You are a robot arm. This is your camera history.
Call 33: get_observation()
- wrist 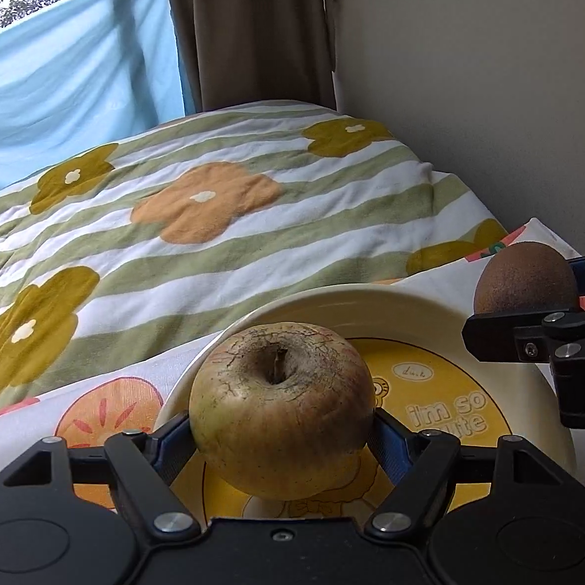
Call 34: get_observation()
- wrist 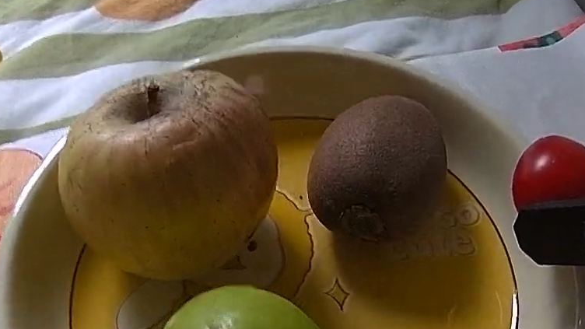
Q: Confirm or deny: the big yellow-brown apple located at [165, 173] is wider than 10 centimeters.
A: no
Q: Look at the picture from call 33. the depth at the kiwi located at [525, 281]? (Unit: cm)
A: 11.7 centimeters
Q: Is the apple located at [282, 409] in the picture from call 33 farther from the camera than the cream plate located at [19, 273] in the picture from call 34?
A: no
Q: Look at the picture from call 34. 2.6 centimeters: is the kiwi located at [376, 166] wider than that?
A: yes
